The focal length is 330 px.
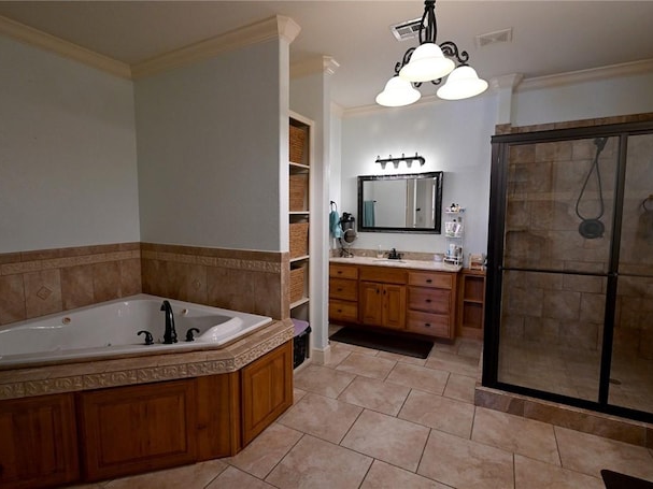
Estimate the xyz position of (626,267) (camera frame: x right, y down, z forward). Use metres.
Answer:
(2.00, 0.15, 2.27)

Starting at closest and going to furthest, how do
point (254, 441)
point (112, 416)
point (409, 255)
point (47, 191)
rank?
point (112, 416)
point (254, 441)
point (47, 191)
point (409, 255)

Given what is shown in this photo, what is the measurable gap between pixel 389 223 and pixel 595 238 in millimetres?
2068

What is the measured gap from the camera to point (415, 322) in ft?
11.7

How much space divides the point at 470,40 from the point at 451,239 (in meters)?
1.98

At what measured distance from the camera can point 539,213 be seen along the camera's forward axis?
102 inches

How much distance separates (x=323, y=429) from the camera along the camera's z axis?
221 cm

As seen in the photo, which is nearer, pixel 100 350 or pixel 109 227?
pixel 100 350

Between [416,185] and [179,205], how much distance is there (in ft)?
8.47

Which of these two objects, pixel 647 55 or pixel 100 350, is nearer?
pixel 100 350

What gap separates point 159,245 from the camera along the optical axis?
3012mm

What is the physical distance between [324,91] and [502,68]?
1616mm

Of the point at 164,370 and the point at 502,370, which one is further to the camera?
the point at 502,370

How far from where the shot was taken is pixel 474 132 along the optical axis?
11.9 ft

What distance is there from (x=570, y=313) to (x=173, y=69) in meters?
3.81

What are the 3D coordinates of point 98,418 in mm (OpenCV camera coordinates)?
(-1216, 928, 1759)

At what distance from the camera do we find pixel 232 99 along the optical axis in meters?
2.53

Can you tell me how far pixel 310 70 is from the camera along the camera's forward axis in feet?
9.48

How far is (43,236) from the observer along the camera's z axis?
2510 mm

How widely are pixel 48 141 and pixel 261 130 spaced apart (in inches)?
64.6

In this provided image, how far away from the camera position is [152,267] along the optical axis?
10.1 feet

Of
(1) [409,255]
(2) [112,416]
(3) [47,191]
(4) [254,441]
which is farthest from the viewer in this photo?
(1) [409,255]

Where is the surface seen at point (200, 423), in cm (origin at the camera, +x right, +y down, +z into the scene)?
(-73, 103, 191)
